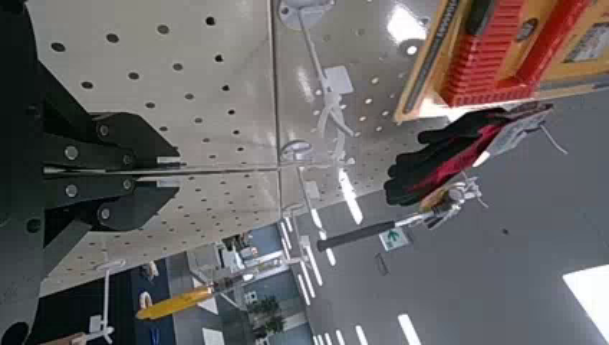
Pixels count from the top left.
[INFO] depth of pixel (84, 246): 37.8 centimetres
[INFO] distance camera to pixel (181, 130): 26.6 centimetres
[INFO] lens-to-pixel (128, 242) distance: 41.1 centimetres
